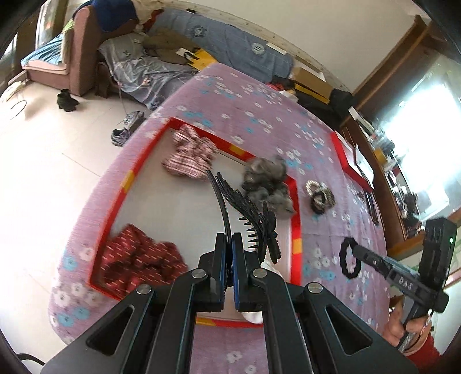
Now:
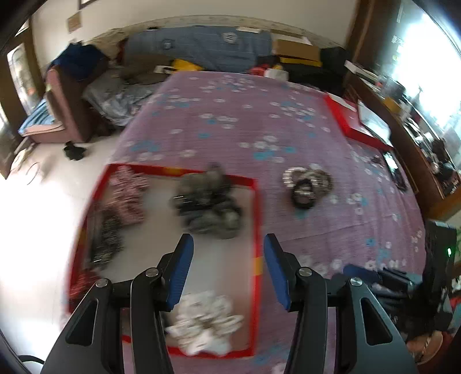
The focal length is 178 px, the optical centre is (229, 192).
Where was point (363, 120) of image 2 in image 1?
[357, 161]
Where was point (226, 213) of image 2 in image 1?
[287, 198]
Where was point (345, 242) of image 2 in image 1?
[339, 246]
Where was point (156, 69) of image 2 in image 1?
[178, 50]
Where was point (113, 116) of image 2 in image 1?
[121, 80]
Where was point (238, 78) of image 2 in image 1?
[270, 91]
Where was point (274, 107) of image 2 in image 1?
[297, 128]
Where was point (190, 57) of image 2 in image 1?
[214, 52]
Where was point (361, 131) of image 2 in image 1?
[354, 169]
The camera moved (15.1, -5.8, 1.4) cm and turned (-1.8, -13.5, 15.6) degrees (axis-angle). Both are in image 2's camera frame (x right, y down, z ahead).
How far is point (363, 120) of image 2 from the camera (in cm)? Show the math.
Same point in image 1: (357, 161)
Lens distortion: too large to triangulate
Estimated depth ≈ 44.5 cm
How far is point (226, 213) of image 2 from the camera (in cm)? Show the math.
Same point in image 1: (287, 198)
Lens distortion: small
Corrected for the turn = (287, 198) rotated by (1.8, 13.5, -15.6) degrees = (336, 169)
Shift in x = 336 - 226 = 110 px
Pixels from centre = 336 - 229 = 107 px
Depth = (focal length * move right - pixels from centre * move ahead) / shift = (178 * 15.1 - 107 * 1.4) / 110 = (2687.8 - 149.8) / 110 = 2538 / 110 = 23.1 cm
